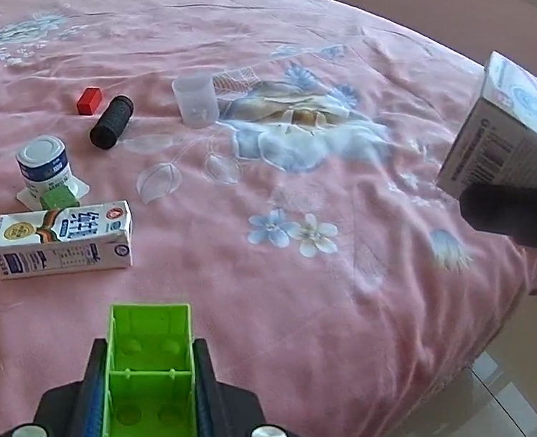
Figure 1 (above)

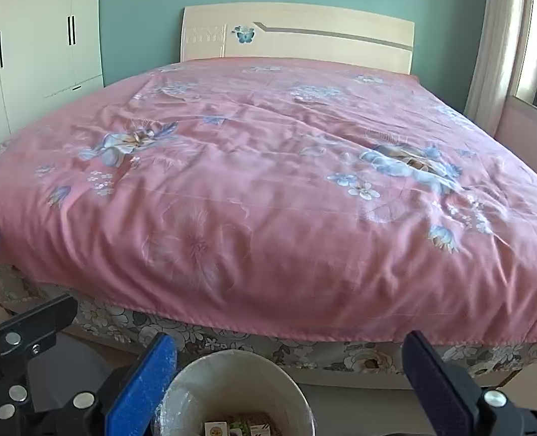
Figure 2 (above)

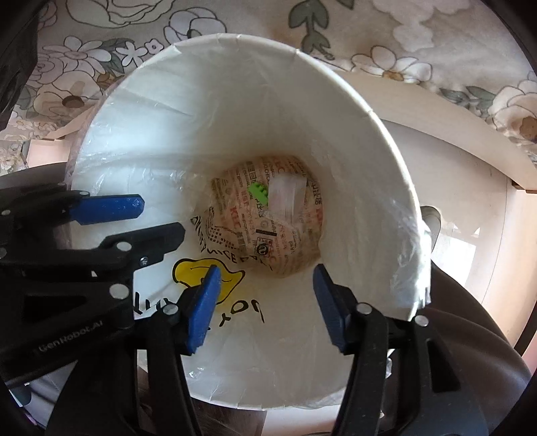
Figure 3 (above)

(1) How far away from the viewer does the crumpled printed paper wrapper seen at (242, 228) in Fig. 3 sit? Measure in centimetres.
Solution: 37.8 cm
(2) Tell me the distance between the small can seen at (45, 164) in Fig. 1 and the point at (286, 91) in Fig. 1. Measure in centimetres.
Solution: 33.7 cm
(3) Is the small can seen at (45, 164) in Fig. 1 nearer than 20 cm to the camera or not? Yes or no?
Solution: no
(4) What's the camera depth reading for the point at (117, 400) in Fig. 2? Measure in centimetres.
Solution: 6.8 cm
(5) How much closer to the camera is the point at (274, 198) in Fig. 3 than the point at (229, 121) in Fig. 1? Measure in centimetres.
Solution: 20.4 cm
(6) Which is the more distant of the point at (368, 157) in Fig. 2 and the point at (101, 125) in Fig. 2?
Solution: the point at (101, 125) in Fig. 2
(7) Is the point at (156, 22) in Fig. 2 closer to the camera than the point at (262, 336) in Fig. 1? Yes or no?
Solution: no
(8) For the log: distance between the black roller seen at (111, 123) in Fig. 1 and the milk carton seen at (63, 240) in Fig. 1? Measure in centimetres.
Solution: 19.7 cm
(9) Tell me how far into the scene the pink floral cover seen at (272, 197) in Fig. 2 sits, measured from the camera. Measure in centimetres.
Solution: 43.0 cm
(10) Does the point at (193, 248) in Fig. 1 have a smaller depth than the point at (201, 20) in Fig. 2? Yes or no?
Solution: yes
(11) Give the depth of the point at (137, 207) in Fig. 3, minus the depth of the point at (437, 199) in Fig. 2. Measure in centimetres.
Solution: -33.3 cm
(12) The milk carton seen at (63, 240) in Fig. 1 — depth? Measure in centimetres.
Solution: 32.6 cm
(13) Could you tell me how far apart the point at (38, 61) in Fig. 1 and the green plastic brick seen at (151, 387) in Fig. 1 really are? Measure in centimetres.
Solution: 76.0 cm
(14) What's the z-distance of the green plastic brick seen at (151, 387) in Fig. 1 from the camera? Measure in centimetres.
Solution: 9.8 cm
